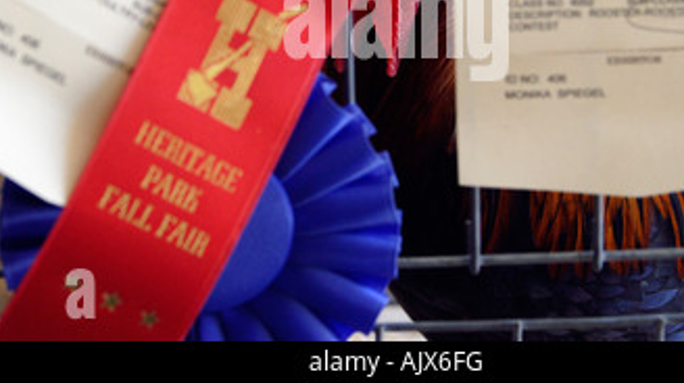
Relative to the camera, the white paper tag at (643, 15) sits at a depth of 46 centimetres.
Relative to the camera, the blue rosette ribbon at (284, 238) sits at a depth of 45 centimetres.
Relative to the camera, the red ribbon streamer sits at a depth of 44 centimetres.
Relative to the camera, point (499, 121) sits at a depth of 46 centimetres.
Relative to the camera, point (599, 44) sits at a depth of 46 centimetres.
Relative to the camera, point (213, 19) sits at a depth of 44 centimetres.
